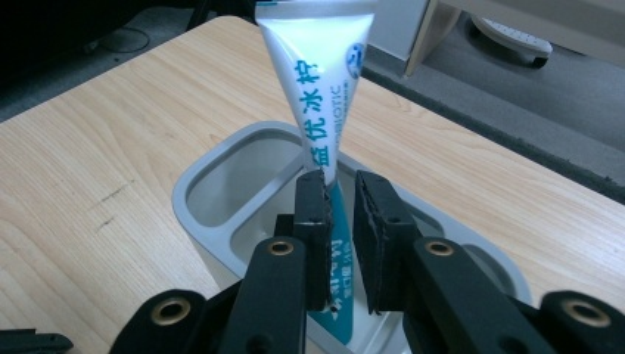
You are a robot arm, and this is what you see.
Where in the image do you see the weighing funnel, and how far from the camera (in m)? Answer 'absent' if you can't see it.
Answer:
absent
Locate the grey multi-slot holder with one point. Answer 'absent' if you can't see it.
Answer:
(199,183)
